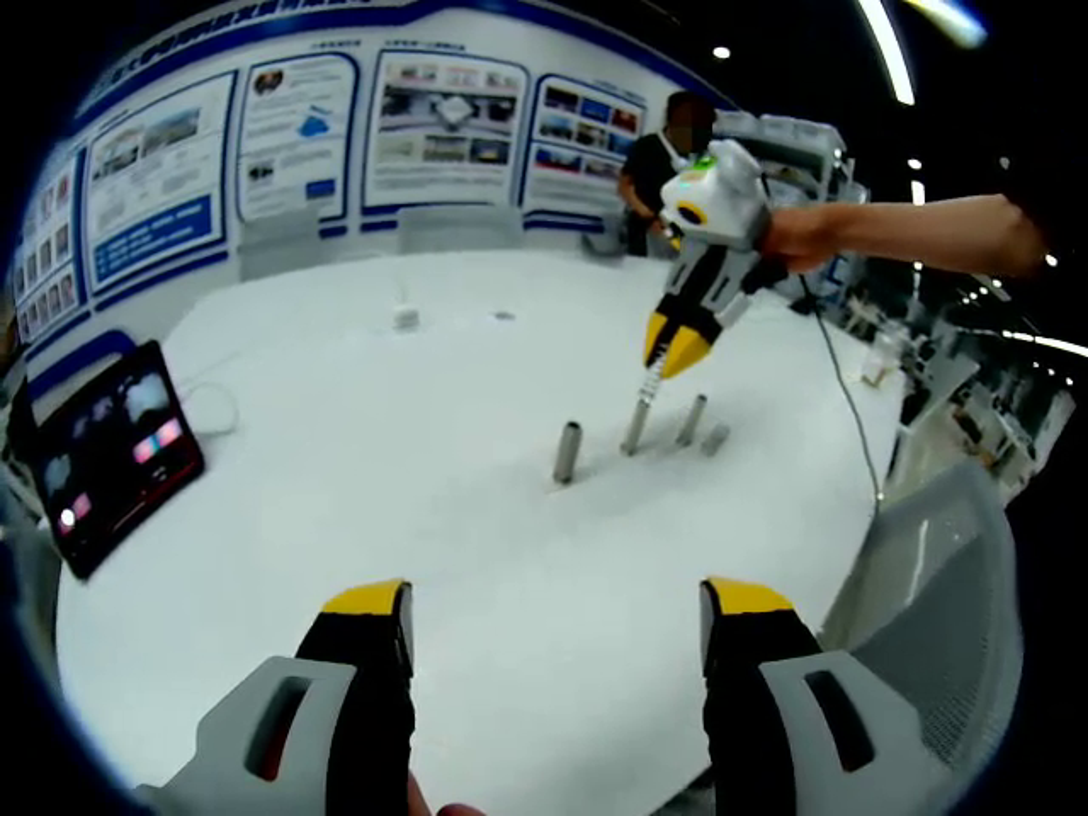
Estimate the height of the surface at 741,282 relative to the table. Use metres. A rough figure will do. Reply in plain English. Measured up from the table, the surface at 741,282 is at 0.18 metres.
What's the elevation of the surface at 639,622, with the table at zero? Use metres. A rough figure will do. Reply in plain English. The surface at 639,622 is 0.00 metres above the table.
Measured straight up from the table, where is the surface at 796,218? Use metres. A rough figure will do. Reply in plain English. The surface at 796,218 is 0.25 metres above the table.
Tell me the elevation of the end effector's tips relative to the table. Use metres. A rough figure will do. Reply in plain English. The tool tip's height over the table is 0.10 metres.
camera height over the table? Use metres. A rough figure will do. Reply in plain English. The lens's height over the table is 0.22 metres.
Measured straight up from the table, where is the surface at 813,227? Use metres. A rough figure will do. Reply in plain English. Relative to the table, the height of the surface at 813,227 is 0.25 metres.
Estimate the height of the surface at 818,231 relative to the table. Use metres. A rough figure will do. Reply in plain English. Relative to the table, the height of the surface at 818,231 is 0.25 metres.
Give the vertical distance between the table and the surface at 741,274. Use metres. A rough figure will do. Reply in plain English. Relative to the table, the height of the surface at 741,274 is 0.19 metres.
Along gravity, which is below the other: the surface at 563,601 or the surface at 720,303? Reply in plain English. The one that's lower is the surface at 563,601.
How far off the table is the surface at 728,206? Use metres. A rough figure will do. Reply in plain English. Measured up from the table, the surface at 728,206 is at 0.24 metres.
